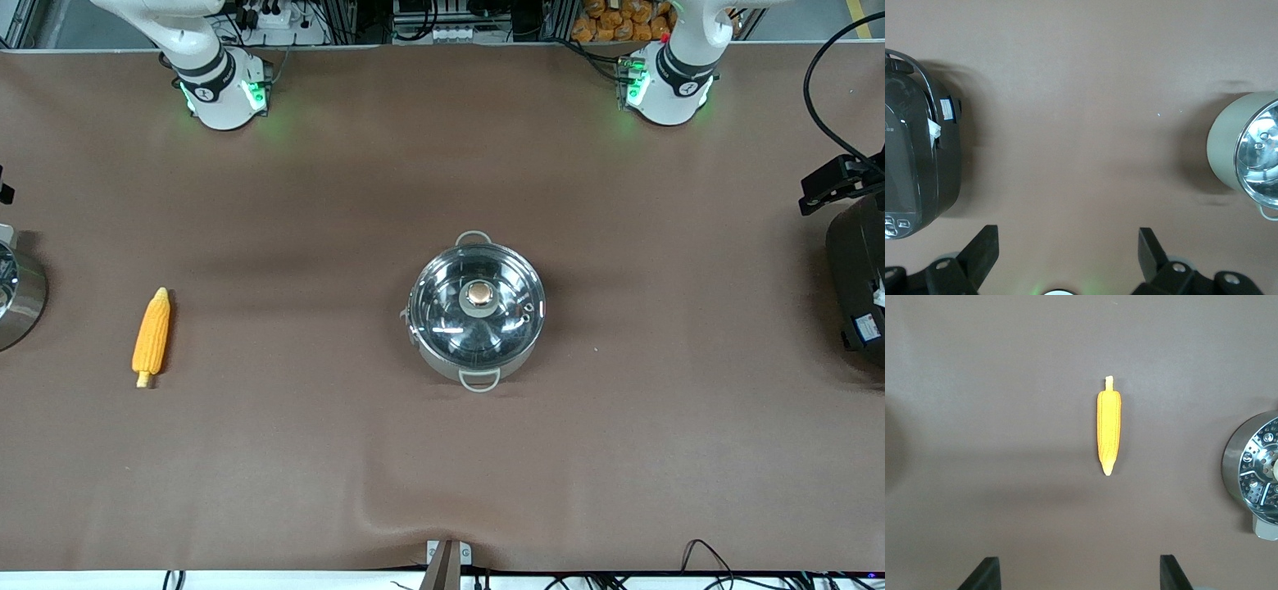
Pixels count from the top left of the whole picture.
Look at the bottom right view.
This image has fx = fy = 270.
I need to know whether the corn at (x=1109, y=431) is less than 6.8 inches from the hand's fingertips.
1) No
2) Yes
1
